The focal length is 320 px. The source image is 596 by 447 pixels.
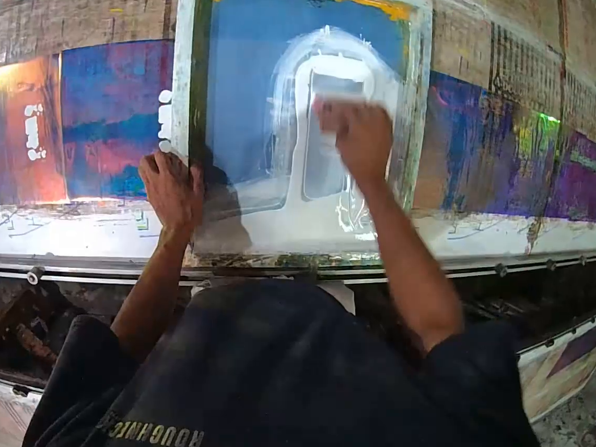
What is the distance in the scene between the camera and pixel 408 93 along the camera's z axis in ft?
1.850

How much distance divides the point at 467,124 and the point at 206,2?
59.9cm

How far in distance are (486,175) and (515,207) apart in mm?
169

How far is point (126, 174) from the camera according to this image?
533mm

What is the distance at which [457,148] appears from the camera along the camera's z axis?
66.6cm

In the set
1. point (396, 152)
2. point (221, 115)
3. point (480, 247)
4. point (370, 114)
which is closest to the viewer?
point (370, 114)

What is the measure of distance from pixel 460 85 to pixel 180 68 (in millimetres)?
576

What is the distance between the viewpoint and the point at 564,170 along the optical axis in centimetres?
74.8

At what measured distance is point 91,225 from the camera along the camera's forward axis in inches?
21.39

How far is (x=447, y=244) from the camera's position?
28.87 inches

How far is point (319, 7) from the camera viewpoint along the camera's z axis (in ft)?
1.577

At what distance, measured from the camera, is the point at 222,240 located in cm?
60.2

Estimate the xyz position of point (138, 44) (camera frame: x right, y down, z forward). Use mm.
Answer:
(-269, -317, 447)

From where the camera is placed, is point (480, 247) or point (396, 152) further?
point (480, 247)

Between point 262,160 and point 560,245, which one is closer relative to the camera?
point 262,160

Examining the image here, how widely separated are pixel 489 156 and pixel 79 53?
2.974 feet

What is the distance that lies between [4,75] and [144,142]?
1.183ft

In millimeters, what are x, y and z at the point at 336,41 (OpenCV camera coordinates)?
(77, -330, 514)

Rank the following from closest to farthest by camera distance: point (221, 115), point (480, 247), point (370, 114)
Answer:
point (370, 114), point (221, 115), point (480, 247)

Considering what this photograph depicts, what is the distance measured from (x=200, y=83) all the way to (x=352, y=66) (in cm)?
27.4

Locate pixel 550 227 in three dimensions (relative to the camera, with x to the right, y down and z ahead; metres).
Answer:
(0.828, 0.007, 0.807)

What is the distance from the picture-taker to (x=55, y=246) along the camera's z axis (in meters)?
0.538

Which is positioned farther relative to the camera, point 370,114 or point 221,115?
point 221,115
